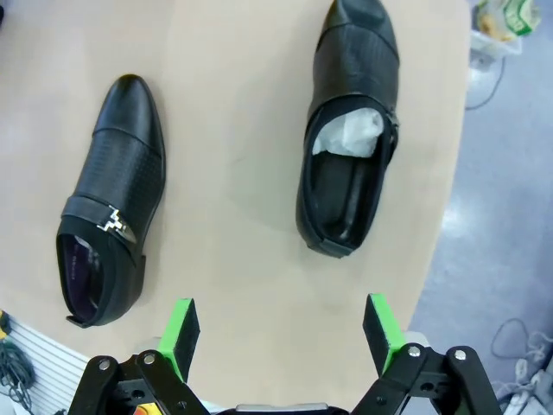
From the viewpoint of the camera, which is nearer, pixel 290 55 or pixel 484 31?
pixel 290 55

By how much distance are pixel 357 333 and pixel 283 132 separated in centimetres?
24.2

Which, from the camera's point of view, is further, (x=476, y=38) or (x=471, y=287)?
(x=471, y=287)

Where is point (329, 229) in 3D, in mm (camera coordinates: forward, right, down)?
(289, 49, 15)

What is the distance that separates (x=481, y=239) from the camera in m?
1.174

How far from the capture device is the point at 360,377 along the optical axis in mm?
354

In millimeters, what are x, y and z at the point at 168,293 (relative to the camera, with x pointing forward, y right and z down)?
(356, -131, 96)

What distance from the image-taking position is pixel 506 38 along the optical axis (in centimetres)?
89.4

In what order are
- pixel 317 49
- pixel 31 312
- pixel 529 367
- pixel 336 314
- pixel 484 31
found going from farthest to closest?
pixel 529 367 > pixel 484 31 > pixel 31 312 > pixel 336 314 > pixel 317 49

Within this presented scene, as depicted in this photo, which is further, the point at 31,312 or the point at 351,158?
the point at 31,312

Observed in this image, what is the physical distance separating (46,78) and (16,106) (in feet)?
0.246

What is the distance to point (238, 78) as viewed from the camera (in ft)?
1.015

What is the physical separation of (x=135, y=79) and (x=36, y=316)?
40.9cm

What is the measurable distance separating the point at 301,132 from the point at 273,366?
0.911 feet

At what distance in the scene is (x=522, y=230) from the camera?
1.147 metres

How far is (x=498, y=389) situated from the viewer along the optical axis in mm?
1264

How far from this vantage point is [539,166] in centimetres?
109.5

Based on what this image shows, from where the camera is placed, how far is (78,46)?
31.4cm

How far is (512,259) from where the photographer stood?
117.0cm

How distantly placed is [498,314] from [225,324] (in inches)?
57.85

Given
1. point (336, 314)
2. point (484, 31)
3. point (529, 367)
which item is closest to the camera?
point (336, 314)

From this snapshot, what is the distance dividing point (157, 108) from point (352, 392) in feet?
1.392

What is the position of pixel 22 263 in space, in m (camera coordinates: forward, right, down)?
(0.374, -0.399, 0.078)
